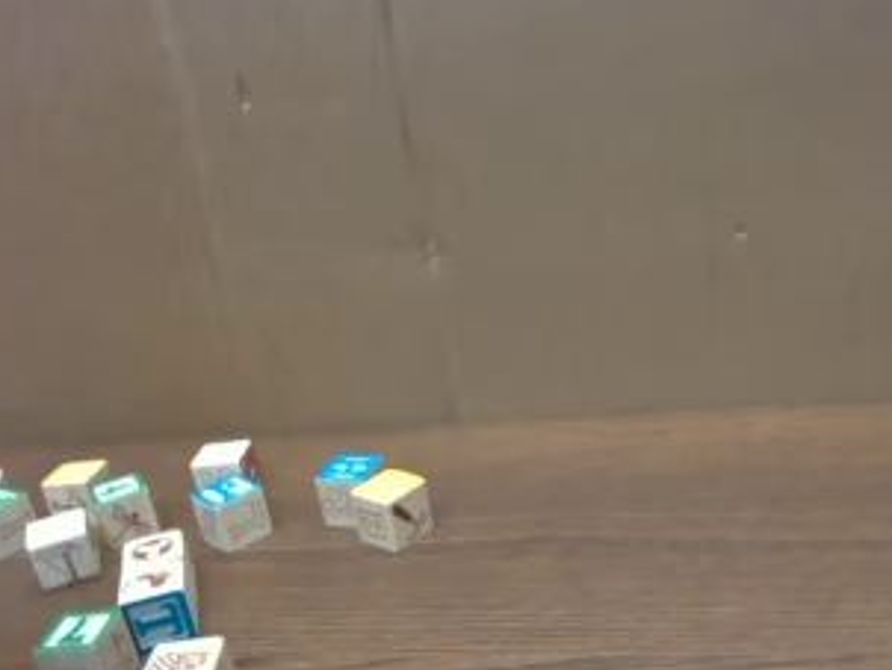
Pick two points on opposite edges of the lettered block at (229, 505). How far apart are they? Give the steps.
Physical span ≈ 3.9 cm
Edge pixels: (221, 479), (243, 546)
Span in the image = √((243 - 221)² + (546 - 479)²) = 71 px
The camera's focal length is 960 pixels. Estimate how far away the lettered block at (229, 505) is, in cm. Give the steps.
Depth = focal length · physical span / span in the image = 960 · 3.9 / 71 = 52.7 cm
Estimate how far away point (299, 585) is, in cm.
49.1
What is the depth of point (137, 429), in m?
0.707
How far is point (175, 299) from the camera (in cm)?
65.4
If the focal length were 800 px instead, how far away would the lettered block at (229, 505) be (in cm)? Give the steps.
Depth = focal length · physical span / span in the image = 800 · 3.9 / 71 = 43.9 cm
